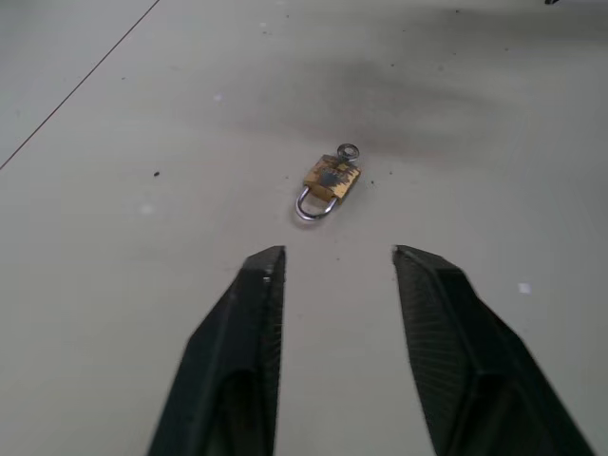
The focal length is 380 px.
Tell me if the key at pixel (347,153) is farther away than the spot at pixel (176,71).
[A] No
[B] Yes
[A]
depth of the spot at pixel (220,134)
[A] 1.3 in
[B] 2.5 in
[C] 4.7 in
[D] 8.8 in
[D]
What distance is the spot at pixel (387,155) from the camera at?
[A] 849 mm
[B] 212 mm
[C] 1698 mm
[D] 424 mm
[B]
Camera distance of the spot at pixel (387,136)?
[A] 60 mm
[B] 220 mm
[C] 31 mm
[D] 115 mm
[B]
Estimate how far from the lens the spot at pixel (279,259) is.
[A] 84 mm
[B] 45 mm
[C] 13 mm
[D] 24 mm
[A]
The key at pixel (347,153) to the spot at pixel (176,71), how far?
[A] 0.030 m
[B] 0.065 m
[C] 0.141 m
[C]
